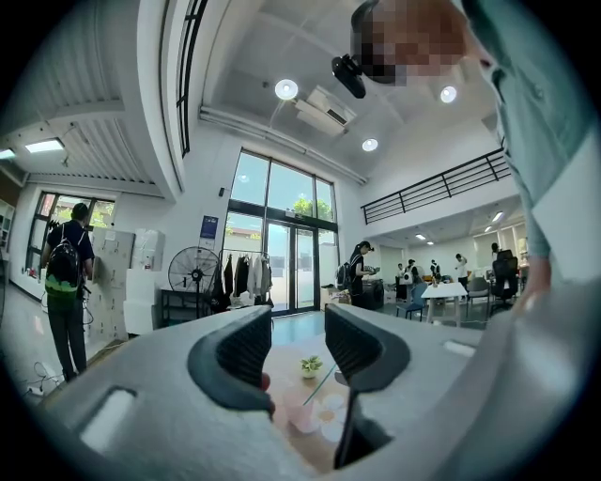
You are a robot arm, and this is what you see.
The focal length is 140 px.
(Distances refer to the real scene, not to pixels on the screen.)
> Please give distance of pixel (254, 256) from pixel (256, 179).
6.8 ft.
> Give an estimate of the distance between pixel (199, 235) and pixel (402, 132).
23.6 ft.
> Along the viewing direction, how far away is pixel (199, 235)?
7.9 ft.
